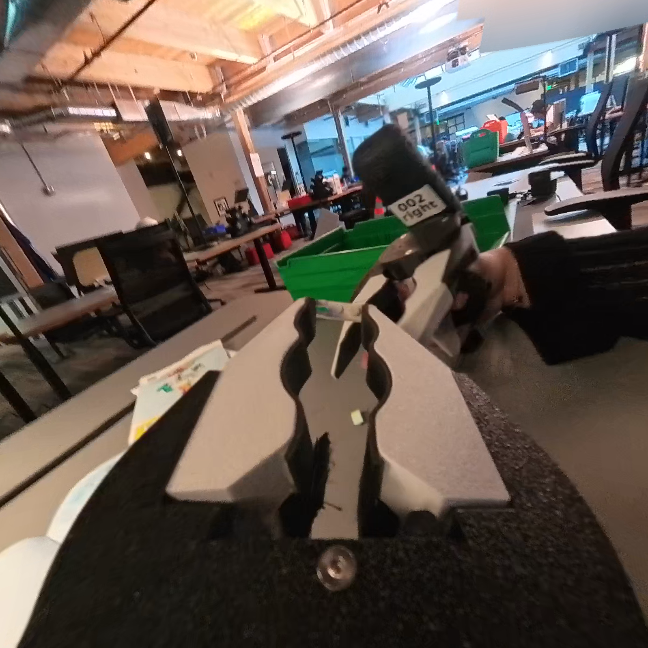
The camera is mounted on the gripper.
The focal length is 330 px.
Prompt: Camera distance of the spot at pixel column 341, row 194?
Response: About 4.43 m

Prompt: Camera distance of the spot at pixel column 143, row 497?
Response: About 0.06 m

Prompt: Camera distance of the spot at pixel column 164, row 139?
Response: About 2.95 m

